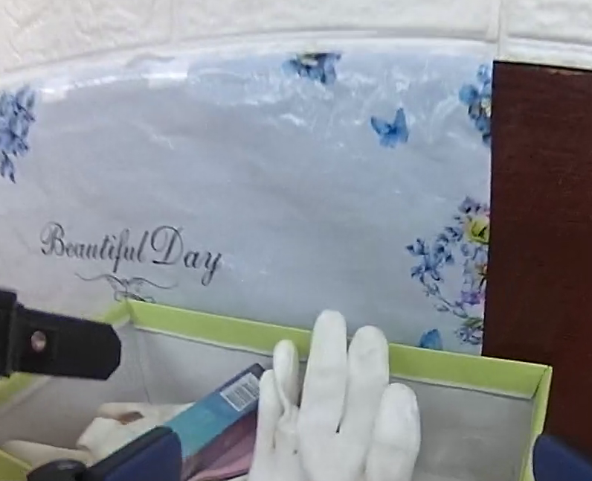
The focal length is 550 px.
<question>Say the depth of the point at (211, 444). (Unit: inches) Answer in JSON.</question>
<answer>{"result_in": 10.9}</answer>
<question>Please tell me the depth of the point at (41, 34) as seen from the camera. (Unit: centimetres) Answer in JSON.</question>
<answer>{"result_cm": 39.3}</answer>
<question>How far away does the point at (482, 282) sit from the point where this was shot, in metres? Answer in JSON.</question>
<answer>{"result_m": 0.275}</answer>
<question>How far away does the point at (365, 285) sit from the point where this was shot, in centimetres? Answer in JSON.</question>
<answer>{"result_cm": 30.2}</answer>
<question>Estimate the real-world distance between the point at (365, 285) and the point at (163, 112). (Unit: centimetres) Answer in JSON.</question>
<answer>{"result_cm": 16.2}</answer>
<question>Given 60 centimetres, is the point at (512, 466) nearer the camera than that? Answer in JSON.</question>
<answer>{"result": true}</answer>
